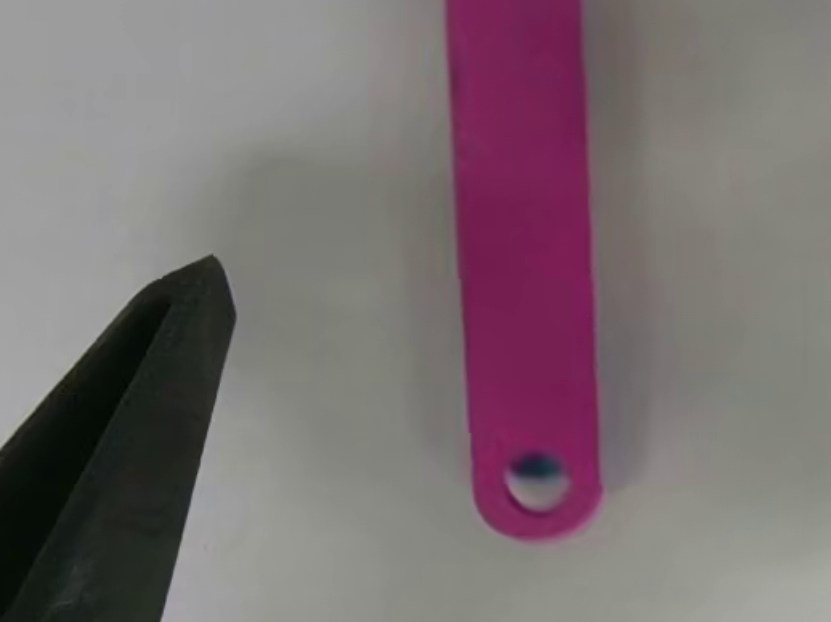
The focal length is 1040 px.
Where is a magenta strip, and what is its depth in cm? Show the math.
Position in the image: (517, 153)
Edge pixels: (452, 155), (589, 149)
Size in the image = sqrt((589 - 452)^2 + (155 - 149)^2) = 137 px
Real size: about 2.0 cm
Depth = focal length * real size / size in the image = 1040 * 2.0 / 137 = 15.2 cm
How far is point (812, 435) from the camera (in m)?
0.169
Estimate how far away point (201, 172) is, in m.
0.166
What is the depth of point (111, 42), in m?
0.165
